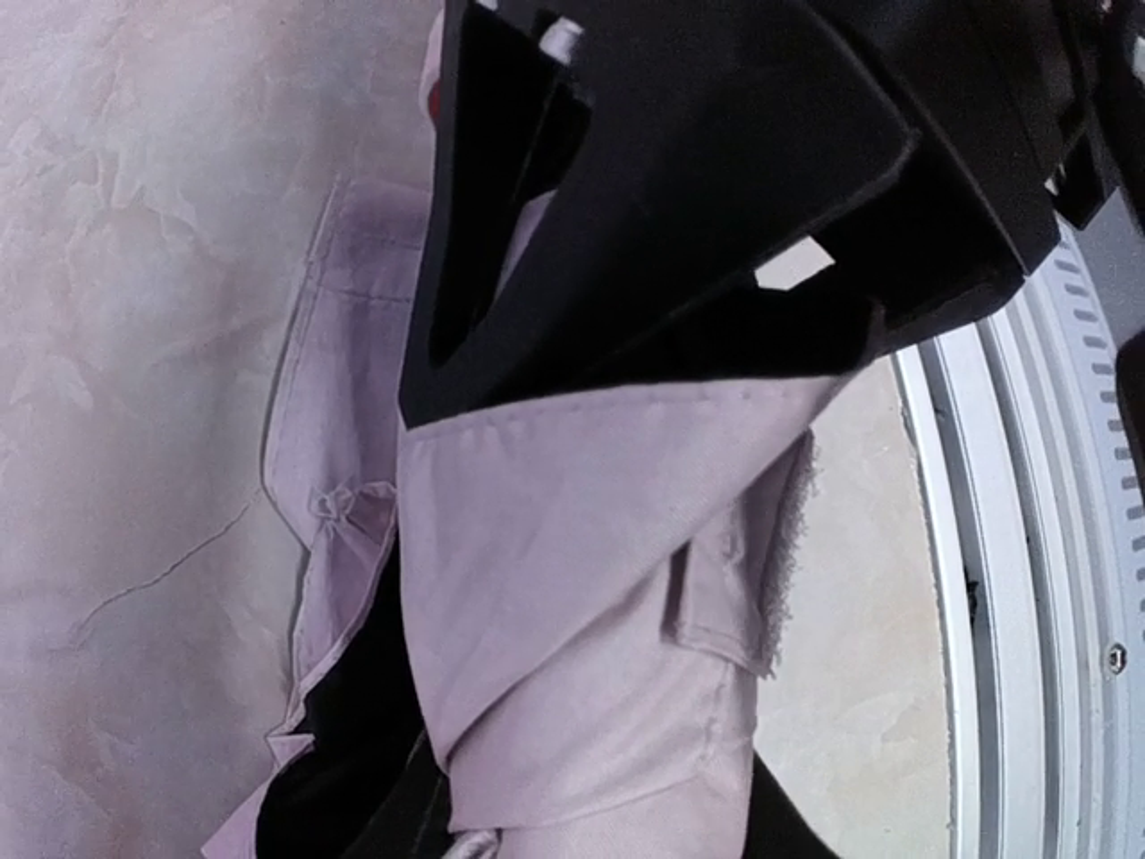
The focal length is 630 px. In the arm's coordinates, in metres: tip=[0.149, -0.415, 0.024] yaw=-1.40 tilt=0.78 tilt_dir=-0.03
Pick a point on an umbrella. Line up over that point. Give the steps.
Umbrella: pixel (591, 591)
Going straight down, the gripper lands at: (582, 743)
Error right in the image ~ -0.006 m
Error up in the image ~ 0.023 m
Image right, in the arm's axes = (cos(yaw), sin(yaw)) = (cos(-1.40), sin(-1.40)) = (0.170, -0.985)
Image up, in the arm's axes = (-sin(yaw), cos(yaw)) = (0.985, 0.170)
Move = error right * image right + error up * image up = -0.006 * (0.170, -0.985) + 0.023 * (0.985, 0.170) = (0.022, 0.010) m
Goal = tip + move = (0.149, -0.415) + (0.022, 0.010) = (0.171, -0.405) m
Distance to move = sqrt(0.022**2 + 0.010**2) = 0.024 m
Lined up before moving (within 0.02 m)? 0.024 >= 0.02, so no
